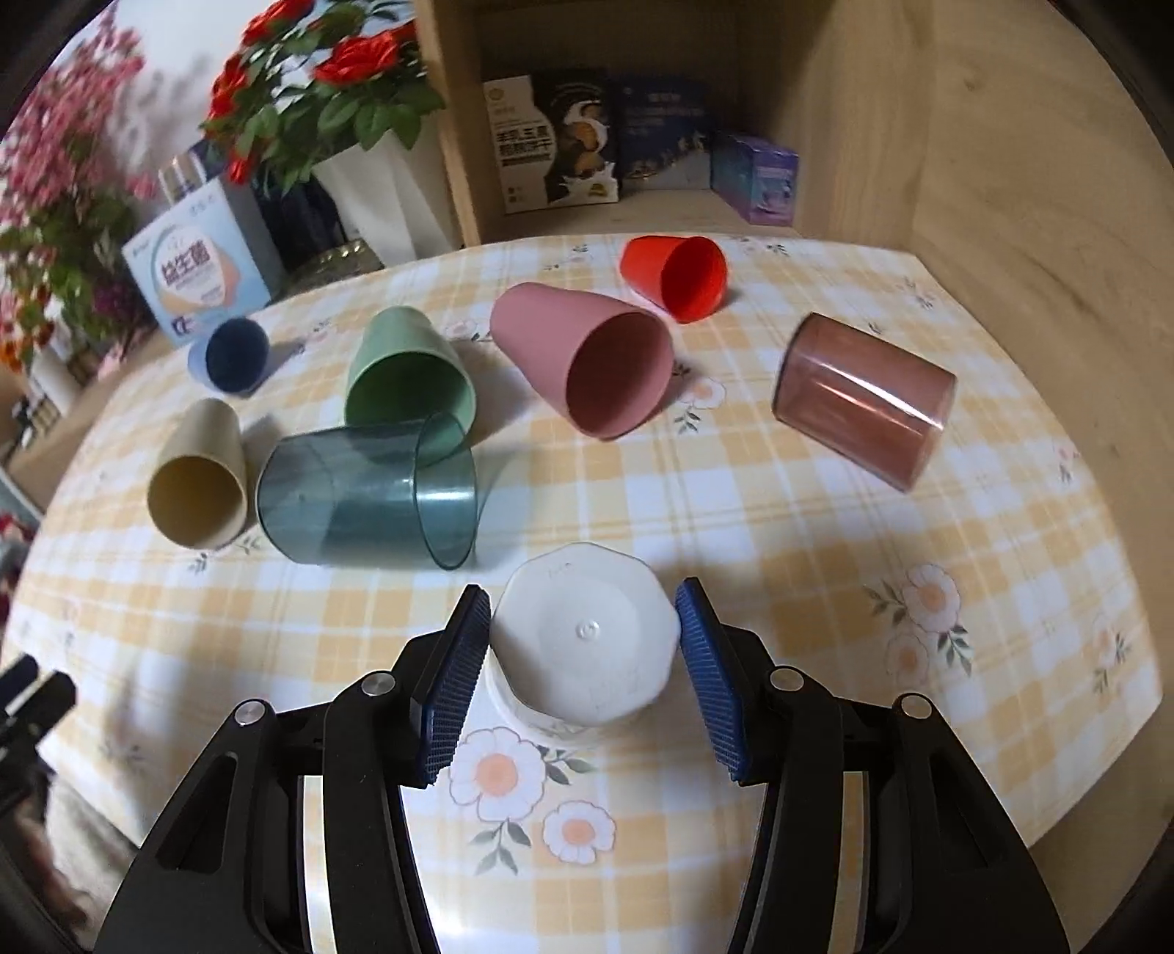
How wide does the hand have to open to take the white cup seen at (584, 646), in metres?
Probably around 0.045 m.
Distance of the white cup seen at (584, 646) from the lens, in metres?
It's roughly 0.102 m from the lens.
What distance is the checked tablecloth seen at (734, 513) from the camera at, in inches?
Close to 8.2 in.
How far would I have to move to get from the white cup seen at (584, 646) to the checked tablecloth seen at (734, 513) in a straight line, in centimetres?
That's roughly 13.3 cm.
